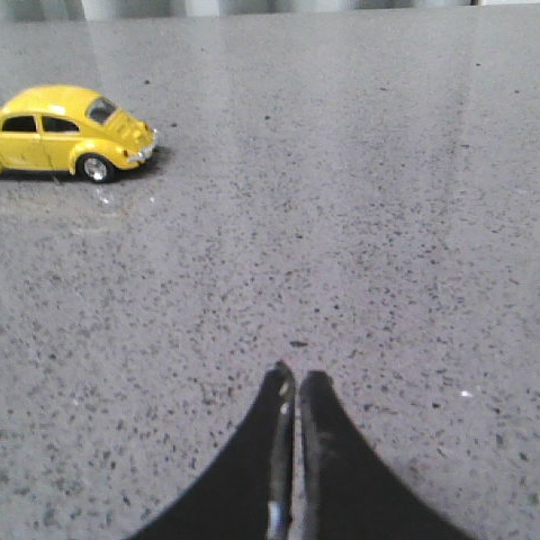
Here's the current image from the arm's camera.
The remaining forward travel before the fingers are even with the yellow car seen at (53,128) is 19.4 centimeters.
To line the gripper up with the yellow car seen at (53,128), it should move 12.3 centimeters left and 3.3 centimeters up.
